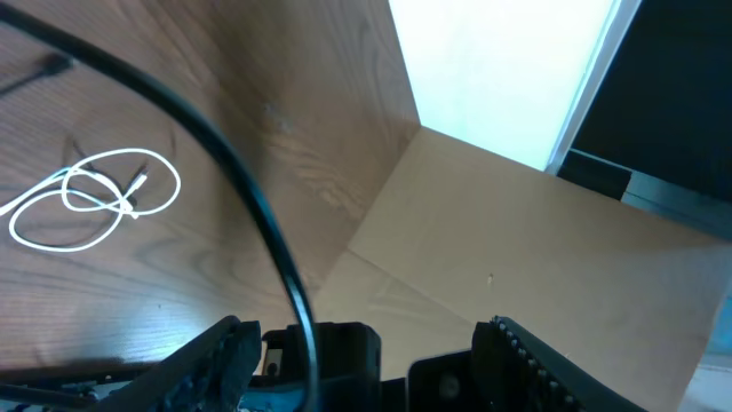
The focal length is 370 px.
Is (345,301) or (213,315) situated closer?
(213,315)

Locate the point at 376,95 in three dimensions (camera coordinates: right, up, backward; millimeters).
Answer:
(17, 234, -784)

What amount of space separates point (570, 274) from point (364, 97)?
0.593 metres

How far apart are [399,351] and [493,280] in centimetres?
27.9

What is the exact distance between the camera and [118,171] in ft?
1.309

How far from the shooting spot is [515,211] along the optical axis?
2.976ft

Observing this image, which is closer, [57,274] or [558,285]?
[57,274]

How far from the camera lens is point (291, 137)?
0.615 metres

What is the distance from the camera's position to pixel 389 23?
2.293 feet

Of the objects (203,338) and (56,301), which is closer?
(203,338)

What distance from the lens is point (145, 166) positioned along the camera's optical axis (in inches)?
16.64

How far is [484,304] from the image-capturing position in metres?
0.858

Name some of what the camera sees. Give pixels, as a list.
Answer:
- black cable (229,160)

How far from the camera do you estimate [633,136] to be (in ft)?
2.453

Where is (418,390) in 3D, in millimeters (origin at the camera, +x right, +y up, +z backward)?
(20, -74, -148)

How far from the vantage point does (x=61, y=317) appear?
41.9cm

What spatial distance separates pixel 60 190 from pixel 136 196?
0.077 m

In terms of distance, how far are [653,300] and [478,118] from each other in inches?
20.88
